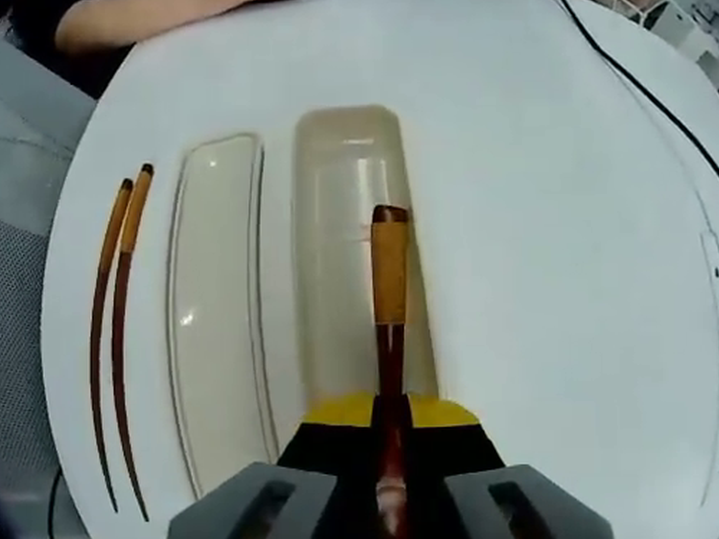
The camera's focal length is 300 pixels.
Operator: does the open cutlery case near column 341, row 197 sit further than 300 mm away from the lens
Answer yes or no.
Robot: No
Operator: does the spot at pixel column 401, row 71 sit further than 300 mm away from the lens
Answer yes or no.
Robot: No
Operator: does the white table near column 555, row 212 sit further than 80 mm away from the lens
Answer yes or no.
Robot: Yes
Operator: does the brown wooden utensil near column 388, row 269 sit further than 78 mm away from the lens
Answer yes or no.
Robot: Yes
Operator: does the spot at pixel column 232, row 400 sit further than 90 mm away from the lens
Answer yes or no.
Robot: Yes
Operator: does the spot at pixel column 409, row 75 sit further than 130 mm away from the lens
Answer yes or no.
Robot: Yes
